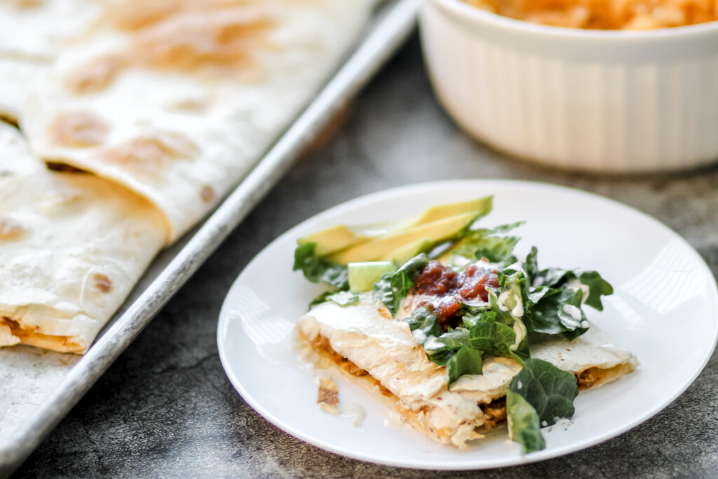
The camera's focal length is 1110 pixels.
For a two-finger grasp, how wide is the kale leaf at x=538, y=401? Use a full sentence.
The breadth of the kale leaf at x=538, y=401 is about 0.027 metres.
Find the bigger object: the red salsa dollop or the avocado slice at x=383, y=229. Use a full sentence.
Of the red salsa dollop and the avocado slice at x=383, y=229, the object with the longer maximum extent is the avocado slice.
Can I get the width of the avocado slice at x=383, y=229? Use a full sentence.
The span of the avocado slice at x=383, y=229 from edge to edge is 0.017 metres.
Depth of the avocado slice at x=383, y=229 from the viewer? Use a full sentence.
Judging by eye, the avocado slice at x=383, y=229 is 0.550 metres from the camera.
